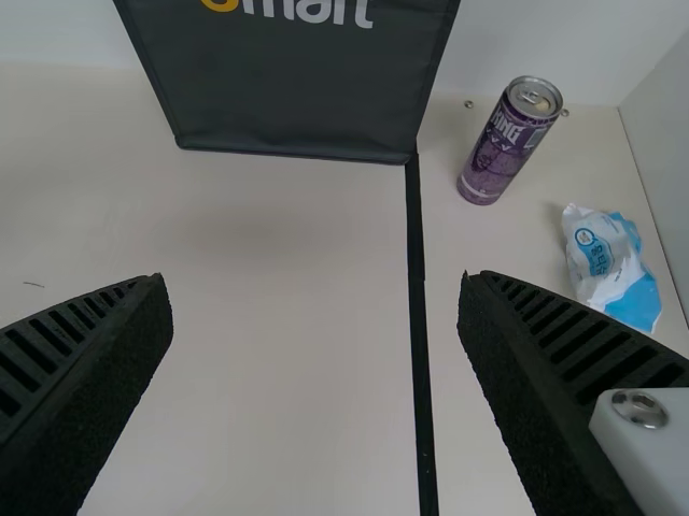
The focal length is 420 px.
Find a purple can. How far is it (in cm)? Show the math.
Position in the image: (505, 145)
Endpoints: (463, 196), (547, 82)
Span in pixels = √((547 - 463)² + (196 - 82)²) = 142 px
Real span ≈ 15.4 cm
Depth = focal length · real span / span in pixels = 420 · 15.4 / 142 = 45.5 cm
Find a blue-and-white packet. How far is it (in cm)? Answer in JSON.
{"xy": [608, 263], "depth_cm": 44.5}
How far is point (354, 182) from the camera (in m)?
0.525
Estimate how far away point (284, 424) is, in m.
0.403
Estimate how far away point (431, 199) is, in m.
0.523
